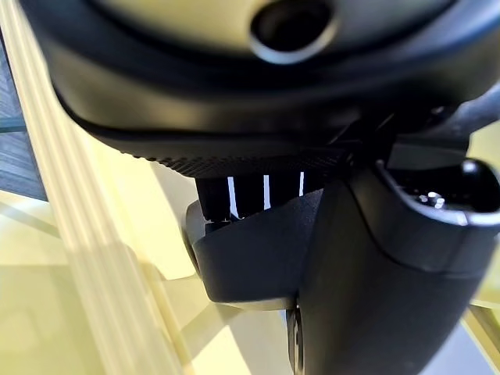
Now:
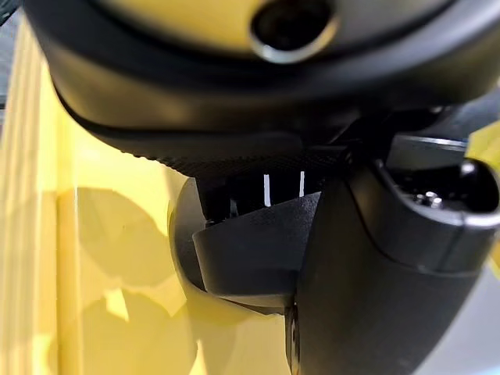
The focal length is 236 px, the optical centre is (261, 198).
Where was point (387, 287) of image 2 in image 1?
on the gripper
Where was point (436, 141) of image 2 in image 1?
moved
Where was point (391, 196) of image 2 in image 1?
on the gripper
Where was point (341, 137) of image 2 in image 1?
on the gripper
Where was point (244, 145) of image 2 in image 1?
on the gripper
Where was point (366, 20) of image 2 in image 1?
on the gripper
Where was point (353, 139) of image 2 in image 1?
on the gripper
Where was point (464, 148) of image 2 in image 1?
on the gripper
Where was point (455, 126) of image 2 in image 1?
on the gripper
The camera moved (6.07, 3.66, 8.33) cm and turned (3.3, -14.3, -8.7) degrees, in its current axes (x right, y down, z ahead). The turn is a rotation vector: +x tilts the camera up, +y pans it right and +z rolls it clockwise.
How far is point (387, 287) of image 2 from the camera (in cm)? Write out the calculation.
Same point in image 1: it moves with the camera, so can't triangulate
Depth by eye ≈ 7.0 cm
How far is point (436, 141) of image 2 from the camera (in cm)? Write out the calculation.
Same point in image 1: it moved, so can't triangulate
Depth by eye ≈ 6.3 cm
